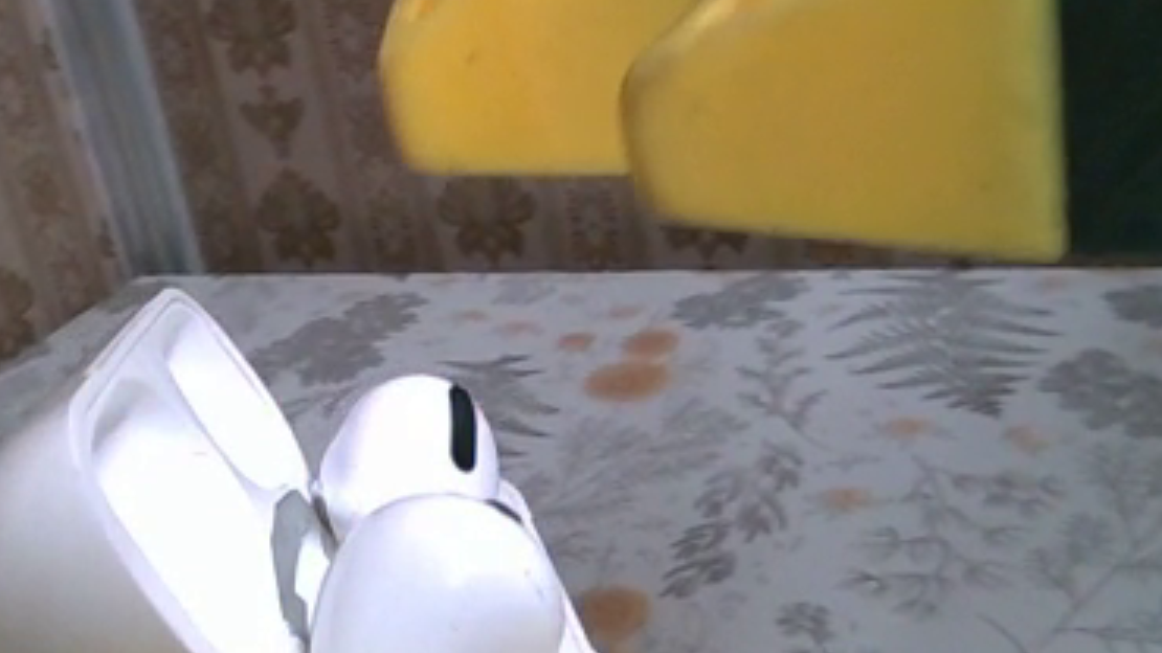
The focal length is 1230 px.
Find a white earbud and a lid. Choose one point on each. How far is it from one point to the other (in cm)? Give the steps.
White earbud: at (441, 623), depth ~ 6.9 cm
Lid: at (127, 557), depth ~ 6.2 cm
Difference in the image plane ~ 1.7 cm
Depth difference = 6.9 - 6.2 = 0.7 cm
Distance = sqrt(difference in the image plane**2 + depth difference**2) = sqrt(1.7**2 + 0.7**2) = 1.8 cm
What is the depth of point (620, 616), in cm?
41.8
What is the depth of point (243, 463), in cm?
9.0
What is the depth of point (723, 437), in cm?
51.4
